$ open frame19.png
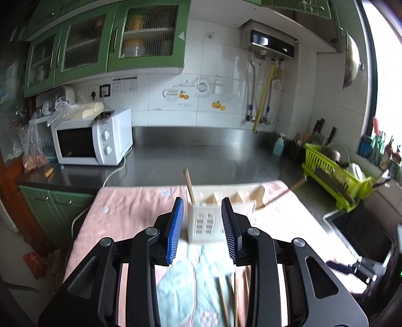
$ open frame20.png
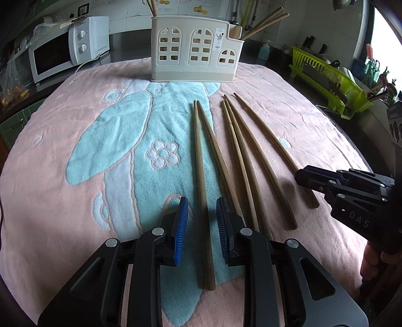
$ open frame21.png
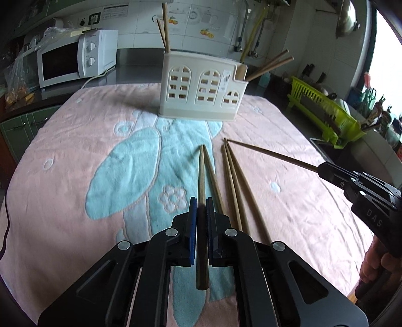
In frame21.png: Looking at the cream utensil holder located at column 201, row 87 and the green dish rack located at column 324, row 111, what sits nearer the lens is the cream utensil holder.
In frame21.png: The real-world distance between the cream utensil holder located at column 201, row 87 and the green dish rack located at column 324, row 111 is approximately 62.6 centimetres.
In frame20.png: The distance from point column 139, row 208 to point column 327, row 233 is 20.4 centimetres.
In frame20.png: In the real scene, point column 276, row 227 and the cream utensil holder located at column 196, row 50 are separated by 31.8 centimetres, point to point.
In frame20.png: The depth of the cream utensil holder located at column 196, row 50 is 24.9 centimetres.
